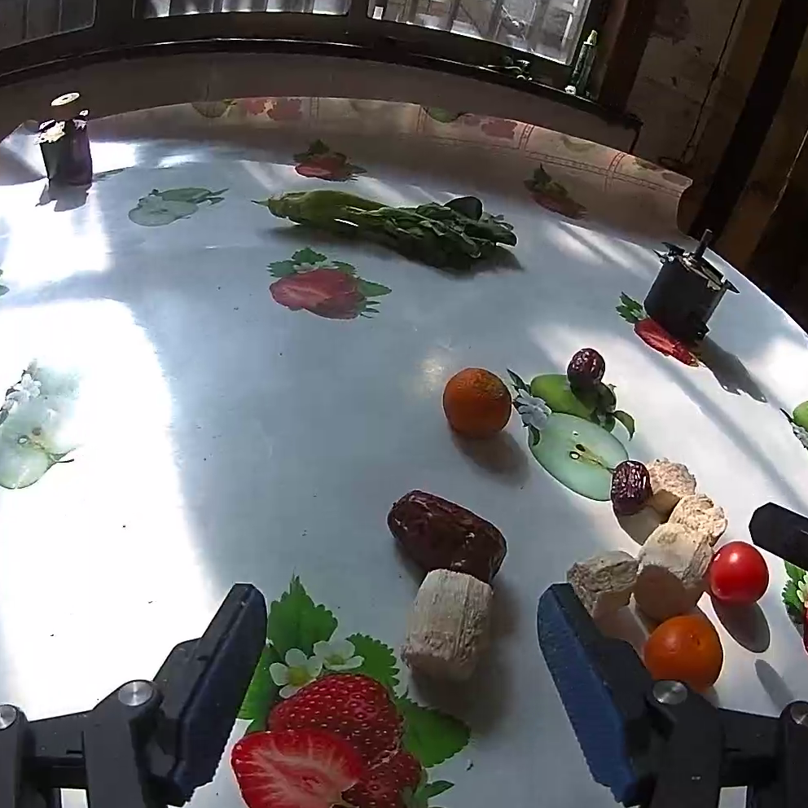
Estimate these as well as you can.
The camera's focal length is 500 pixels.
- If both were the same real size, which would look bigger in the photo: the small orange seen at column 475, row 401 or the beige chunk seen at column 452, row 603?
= the beige chunk
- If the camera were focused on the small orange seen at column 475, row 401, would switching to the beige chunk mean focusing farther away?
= no
